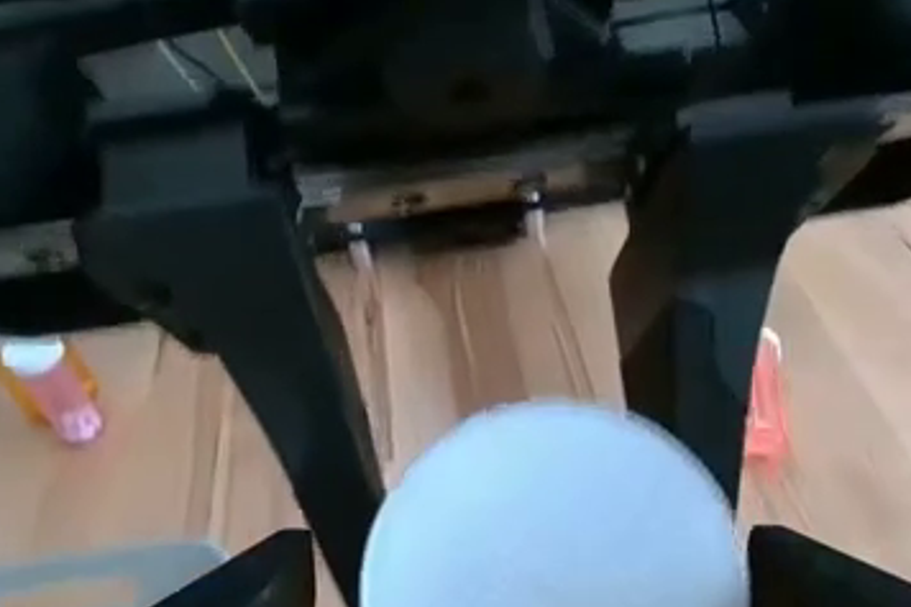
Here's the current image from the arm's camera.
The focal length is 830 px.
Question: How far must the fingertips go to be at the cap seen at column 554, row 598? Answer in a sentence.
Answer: Measured at the fingertips, my distance to the cap seen at column 554, row 598 is 13 mm.

